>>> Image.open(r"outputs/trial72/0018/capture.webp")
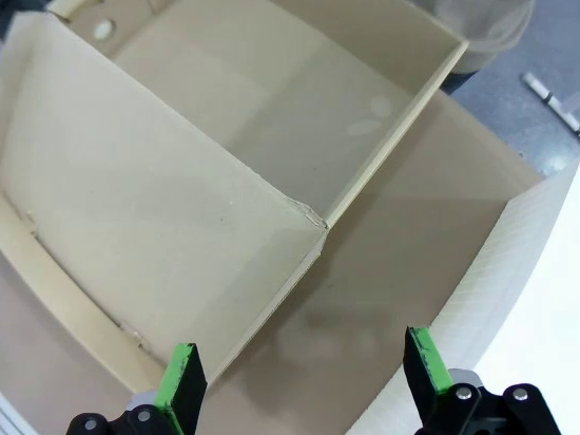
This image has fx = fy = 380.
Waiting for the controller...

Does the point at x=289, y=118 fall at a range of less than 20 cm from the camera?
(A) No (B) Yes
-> (A) No
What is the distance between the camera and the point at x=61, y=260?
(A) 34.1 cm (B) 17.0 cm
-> (A) 34.1 cm
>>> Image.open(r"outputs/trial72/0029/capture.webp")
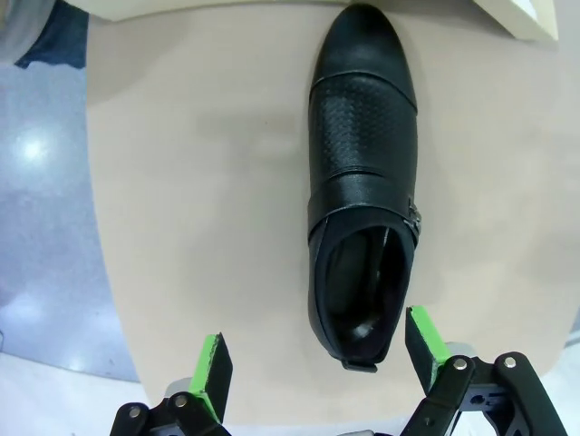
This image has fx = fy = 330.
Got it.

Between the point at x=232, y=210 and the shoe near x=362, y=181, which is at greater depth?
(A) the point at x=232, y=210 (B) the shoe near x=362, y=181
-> (A) the point at x=232, y=210
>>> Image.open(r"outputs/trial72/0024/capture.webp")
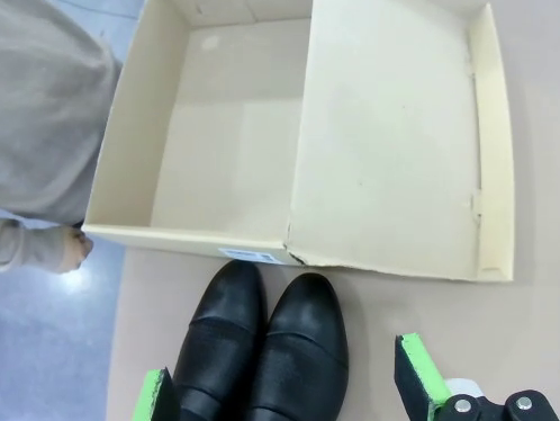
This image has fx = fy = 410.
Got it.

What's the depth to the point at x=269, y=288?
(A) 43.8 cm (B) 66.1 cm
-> (A) 43.8 cm
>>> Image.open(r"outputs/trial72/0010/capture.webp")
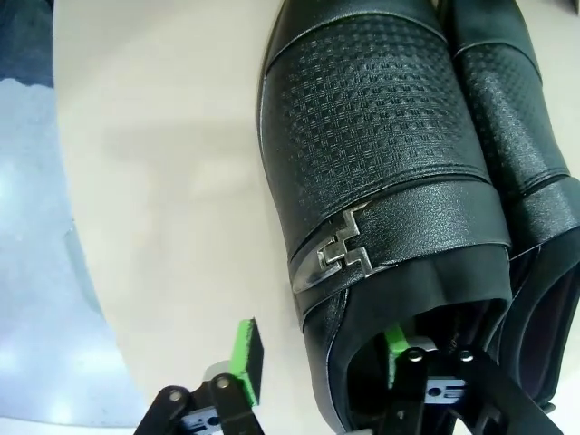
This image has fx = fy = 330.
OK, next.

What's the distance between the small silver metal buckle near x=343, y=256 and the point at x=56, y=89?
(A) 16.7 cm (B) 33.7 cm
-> (A) 16.7 cm
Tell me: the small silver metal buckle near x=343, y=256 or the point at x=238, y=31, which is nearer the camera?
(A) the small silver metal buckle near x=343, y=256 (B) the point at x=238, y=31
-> (A) the small silver metal buckle near x=343, y=256
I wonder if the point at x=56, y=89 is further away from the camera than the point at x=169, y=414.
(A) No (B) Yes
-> (B) Yes
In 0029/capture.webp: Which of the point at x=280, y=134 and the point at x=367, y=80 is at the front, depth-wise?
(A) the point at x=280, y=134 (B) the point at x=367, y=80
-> (B) the point at x=367, y=80
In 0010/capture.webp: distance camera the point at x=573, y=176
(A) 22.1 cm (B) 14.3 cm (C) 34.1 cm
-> (A) 22.1 cm
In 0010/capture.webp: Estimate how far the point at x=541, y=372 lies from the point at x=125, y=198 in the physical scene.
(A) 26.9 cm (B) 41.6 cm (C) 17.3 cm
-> (A) 26.9 cm
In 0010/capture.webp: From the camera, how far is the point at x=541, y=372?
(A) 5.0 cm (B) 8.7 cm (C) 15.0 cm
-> (C) 15.0 cm
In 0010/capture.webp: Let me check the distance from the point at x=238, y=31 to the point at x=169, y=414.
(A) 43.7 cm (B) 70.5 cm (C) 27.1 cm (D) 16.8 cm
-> (D) 16.8 cm
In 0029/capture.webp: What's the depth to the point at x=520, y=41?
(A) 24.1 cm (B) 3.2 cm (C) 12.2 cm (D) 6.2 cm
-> (A) 24.1 cm
